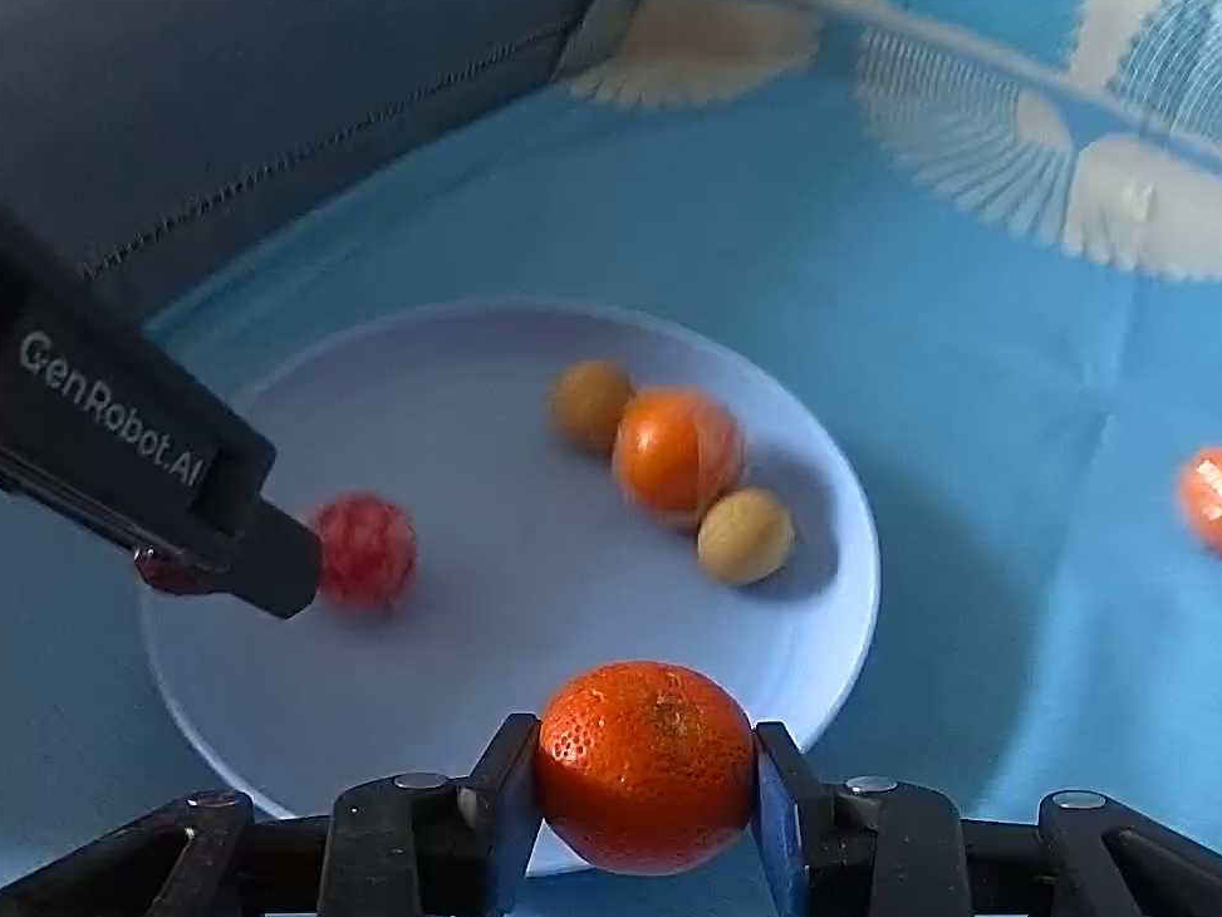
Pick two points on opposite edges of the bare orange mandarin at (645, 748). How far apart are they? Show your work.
Physical span: about 3.0 cm
Edge pixels: (645, 661), (645, 876)
Span in the image = 876 - 661 = 215 px
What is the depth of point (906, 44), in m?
0.50
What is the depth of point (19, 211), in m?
0.26
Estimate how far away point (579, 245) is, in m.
0.39
